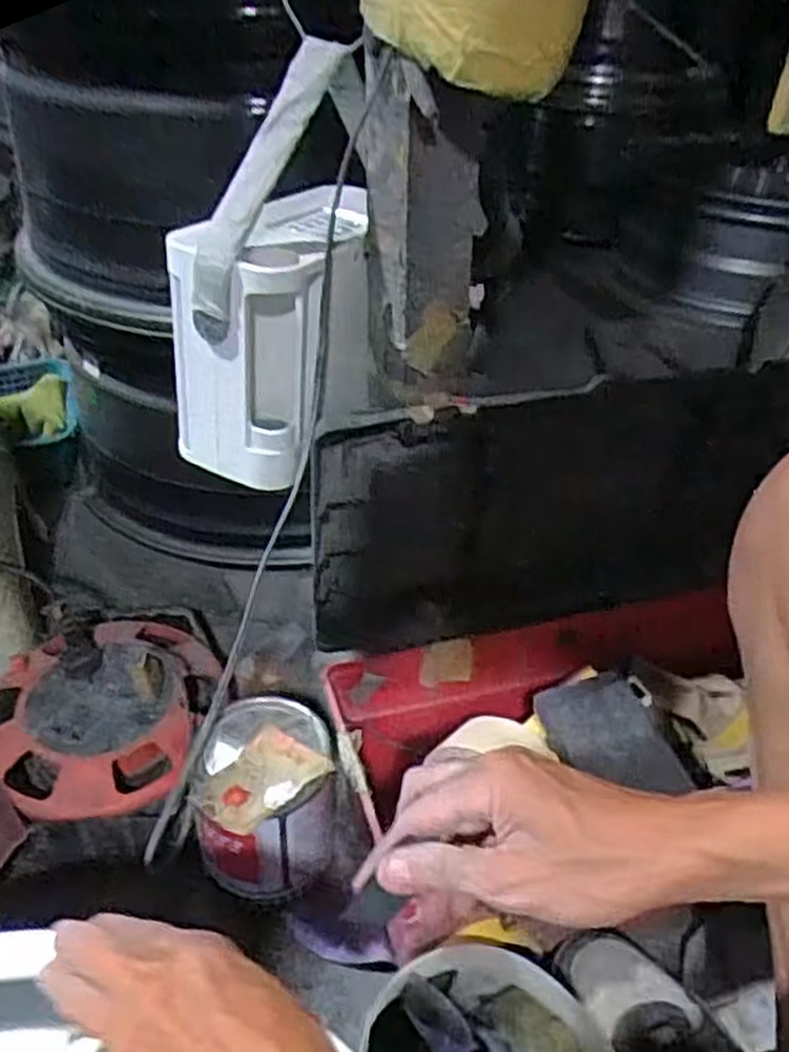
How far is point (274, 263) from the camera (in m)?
0.512
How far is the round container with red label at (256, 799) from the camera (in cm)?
63.0
